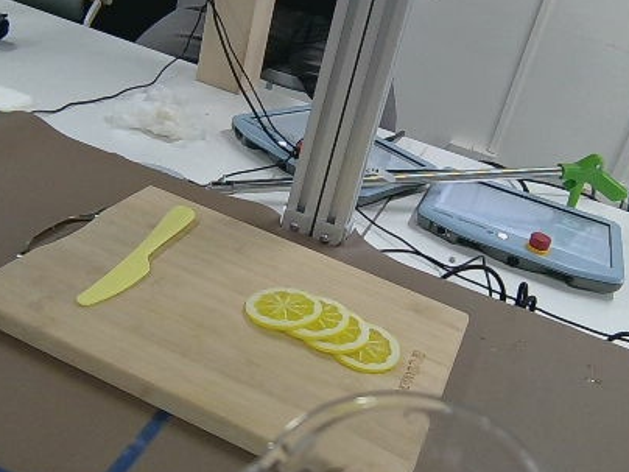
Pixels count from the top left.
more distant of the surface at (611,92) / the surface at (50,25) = surface at (611,92)
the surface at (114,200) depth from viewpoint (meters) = 0.70
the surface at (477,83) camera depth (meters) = 2.50
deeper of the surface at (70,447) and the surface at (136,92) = surface at (136,92)
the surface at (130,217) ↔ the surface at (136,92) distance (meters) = 0.67
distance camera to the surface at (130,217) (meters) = 0.64
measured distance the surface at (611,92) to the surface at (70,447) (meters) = 2.33
